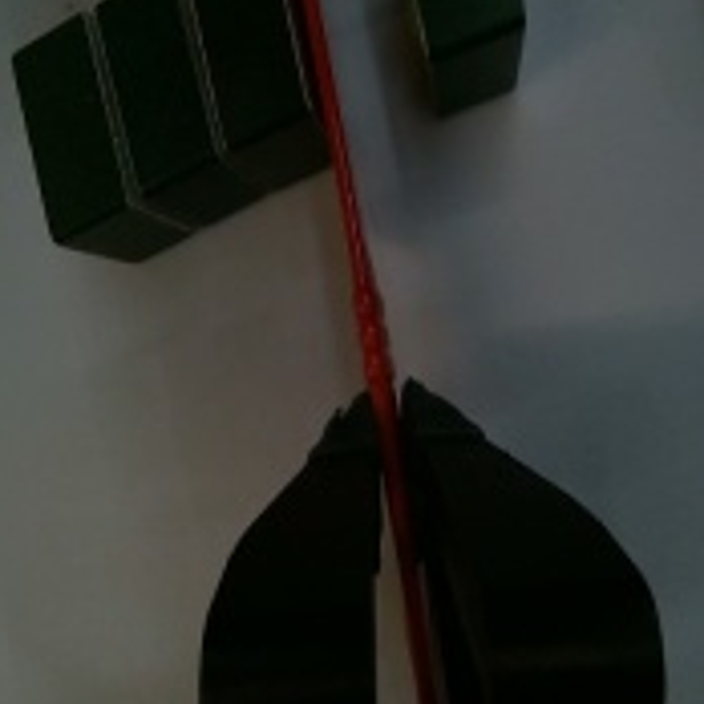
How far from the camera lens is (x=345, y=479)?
100mm

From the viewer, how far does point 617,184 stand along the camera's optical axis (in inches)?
6.37

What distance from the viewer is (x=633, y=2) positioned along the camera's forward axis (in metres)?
0.16

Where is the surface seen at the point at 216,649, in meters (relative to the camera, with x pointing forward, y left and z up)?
(0.071, 0.015, -0.025)

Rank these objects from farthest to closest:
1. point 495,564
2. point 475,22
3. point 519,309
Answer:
point 519,309
point 475,22
point 495,564

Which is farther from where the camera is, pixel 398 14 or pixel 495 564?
pixel 398 14

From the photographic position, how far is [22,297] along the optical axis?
0.621 feet

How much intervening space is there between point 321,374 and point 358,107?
2.13 inches

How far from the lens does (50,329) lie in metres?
0.19

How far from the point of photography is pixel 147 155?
0.14 meters

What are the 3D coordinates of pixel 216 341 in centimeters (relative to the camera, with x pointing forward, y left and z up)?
(17.9, 3.8, 0.2)

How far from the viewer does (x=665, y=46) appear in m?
0.16

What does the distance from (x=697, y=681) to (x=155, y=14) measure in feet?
0.58

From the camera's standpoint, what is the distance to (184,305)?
0.591ft

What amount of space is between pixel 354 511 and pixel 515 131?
10.4 centimetres

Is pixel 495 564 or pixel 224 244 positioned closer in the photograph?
pixel 495 564

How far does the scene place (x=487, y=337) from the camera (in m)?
0.17

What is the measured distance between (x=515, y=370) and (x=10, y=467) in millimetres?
150

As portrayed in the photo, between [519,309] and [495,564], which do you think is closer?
[495,564]

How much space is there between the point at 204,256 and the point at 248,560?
10.8cm

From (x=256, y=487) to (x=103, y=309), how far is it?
2.34 inches

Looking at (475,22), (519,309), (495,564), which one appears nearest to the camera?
(495,564)

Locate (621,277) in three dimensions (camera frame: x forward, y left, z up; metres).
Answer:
(0.162, -0.070, 0.014)
